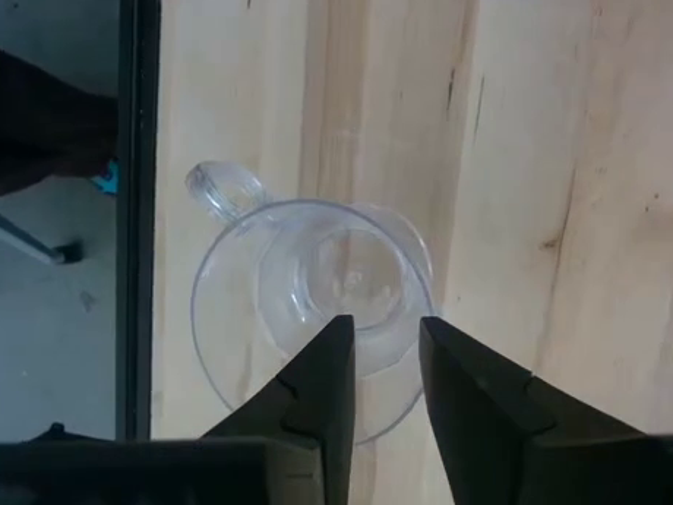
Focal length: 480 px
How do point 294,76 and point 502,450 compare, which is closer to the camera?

Point 502,450.

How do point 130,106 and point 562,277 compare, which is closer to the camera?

Point 562,277.

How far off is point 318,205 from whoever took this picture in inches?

About 8.0 in.

